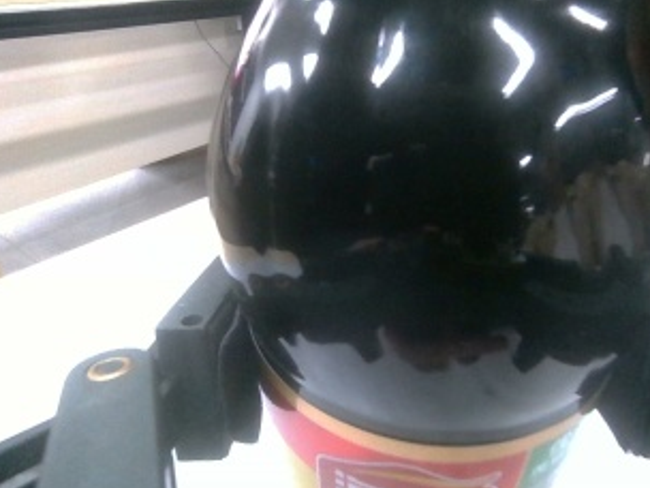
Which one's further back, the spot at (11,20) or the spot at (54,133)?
spot at (54,133)
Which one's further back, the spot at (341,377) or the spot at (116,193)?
spot at (116,193)
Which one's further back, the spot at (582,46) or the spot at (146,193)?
spot at (146,193)
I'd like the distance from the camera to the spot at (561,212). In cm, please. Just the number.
4.6
